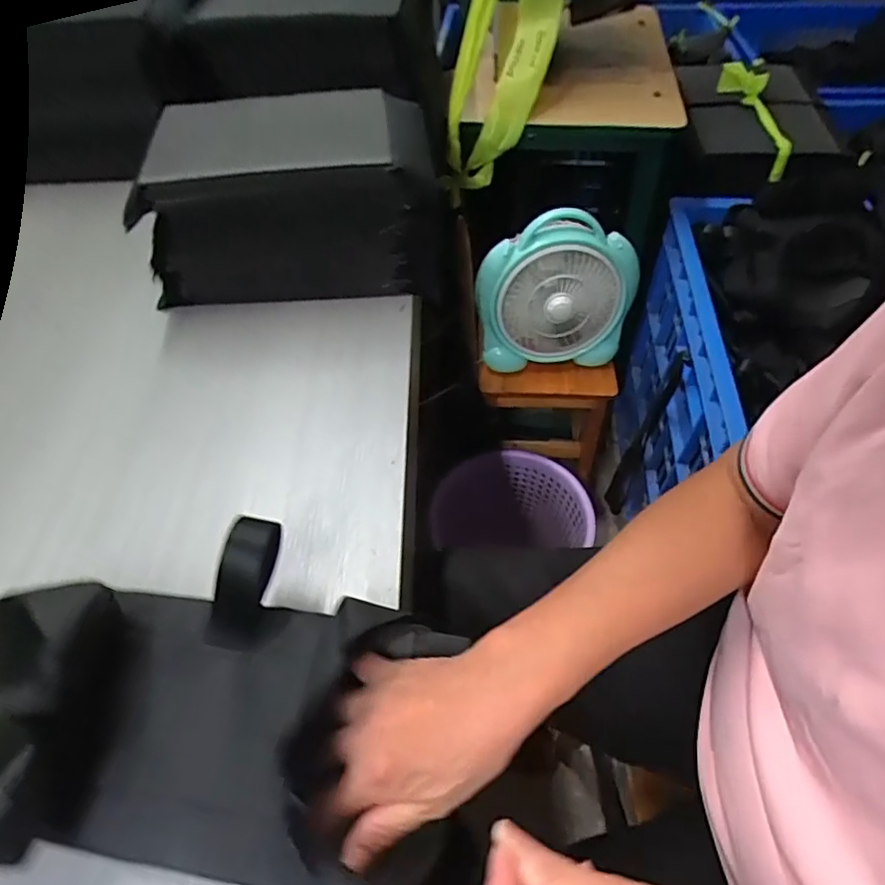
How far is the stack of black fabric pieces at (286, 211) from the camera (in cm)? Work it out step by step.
Opposite edges: (123, 213), (445, 205)
True size ~ 33.7 cm
Size in the image = sqrt((445 - 123)**2 + (213 - 205)**2) = 322 px
Focal length ~ 580 px
Distance = focal length * true size / size in the image = 580 * 33.7 / 322 = 60.7 cm
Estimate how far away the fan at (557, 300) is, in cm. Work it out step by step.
Opposite edges: (556, 208), (556, 363)
True size ~ 23.9 cm
Size in the image = 363 - 208 = 155 px
Distance = focal length * true size / size in the image = 580 * 23.9 / 155 = 89.4 cm
